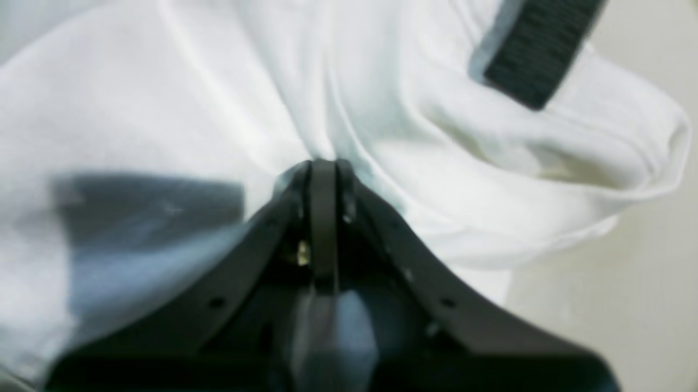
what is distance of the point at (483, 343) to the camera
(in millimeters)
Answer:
49 mm
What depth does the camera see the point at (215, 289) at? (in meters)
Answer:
0.060 m
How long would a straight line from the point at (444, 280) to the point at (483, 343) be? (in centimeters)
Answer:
1.7 cm
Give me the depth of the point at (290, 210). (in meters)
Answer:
0.088 m
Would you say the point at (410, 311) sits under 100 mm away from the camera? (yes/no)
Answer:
yes
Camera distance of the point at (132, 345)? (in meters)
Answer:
0.046 m
